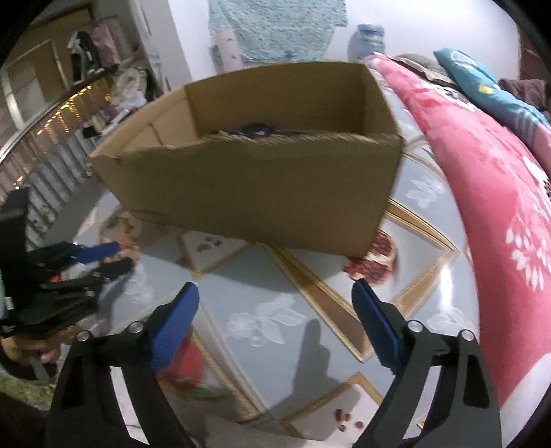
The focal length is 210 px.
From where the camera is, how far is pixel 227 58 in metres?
1.497

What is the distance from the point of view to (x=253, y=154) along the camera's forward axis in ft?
0.352

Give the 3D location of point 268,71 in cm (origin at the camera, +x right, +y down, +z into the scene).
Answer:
(-0.7, -21.9, 23.8)

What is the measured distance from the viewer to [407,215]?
17.4 centimetres

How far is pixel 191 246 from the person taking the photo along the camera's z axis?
0.202 meters

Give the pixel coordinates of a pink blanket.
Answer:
(499, 207)

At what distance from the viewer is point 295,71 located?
0.229 metres

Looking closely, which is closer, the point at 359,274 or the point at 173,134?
the point at 359,274

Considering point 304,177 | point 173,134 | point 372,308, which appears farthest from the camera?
point 173,134

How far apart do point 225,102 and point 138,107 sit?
1.505 meters

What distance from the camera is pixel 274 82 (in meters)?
0.249

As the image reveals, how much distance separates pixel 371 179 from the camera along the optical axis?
0.323ft

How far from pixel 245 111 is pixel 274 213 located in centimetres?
23.7

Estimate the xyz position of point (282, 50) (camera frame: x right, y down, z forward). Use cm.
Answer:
(8.9, -169.2, 150.5)

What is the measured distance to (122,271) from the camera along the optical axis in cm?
17.0

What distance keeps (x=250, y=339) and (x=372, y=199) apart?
12.6 centimetres

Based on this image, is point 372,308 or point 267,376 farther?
point 267,376

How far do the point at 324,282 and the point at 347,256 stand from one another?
31 mm
